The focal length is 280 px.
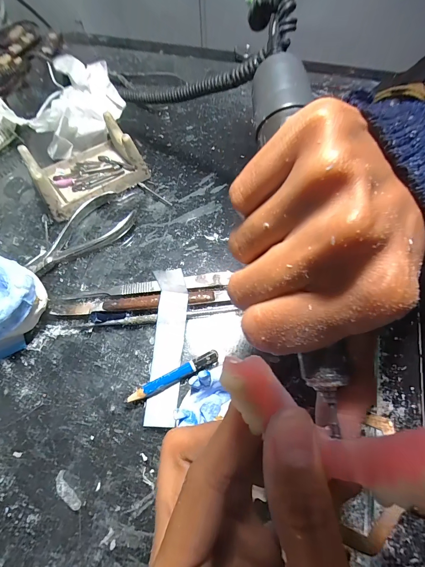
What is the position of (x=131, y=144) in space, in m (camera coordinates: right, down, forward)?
(-0.072, -0.123, 0.247)

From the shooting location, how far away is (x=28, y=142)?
0.316m

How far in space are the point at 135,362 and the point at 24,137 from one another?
0.958ft

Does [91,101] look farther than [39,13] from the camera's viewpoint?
No

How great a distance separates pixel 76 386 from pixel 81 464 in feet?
0.156

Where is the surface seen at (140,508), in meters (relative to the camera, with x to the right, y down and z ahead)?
(-0.041, 0.129, 0.160)

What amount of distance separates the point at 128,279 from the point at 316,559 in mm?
200

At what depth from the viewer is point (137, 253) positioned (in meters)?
0.242

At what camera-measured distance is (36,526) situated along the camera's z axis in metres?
0.158

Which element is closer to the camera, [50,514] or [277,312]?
[277,312]

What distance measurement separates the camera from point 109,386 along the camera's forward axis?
192mm

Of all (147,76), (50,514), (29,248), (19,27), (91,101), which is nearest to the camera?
(50,514)

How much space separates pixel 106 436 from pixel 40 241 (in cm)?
17.4

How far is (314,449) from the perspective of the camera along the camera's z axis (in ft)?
0.285

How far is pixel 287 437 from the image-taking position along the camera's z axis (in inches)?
3.41

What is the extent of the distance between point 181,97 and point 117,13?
21.60 inches

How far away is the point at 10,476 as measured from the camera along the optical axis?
0.553 ft

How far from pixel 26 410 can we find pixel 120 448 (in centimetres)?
6.9

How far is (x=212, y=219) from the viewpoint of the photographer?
256mm

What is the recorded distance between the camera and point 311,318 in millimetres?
89

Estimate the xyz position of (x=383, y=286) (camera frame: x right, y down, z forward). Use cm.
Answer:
(4.7, 0.1, 7.6)

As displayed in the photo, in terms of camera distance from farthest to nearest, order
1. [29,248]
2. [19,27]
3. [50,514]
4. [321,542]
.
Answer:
[19,27]
[29,248]
[50,514]
[321,542]
